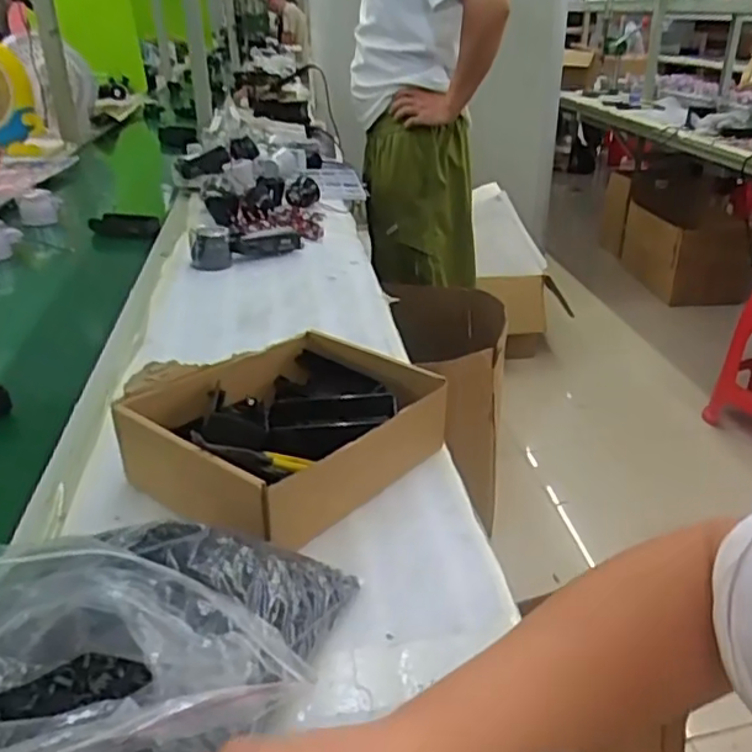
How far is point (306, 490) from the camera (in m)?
0.537
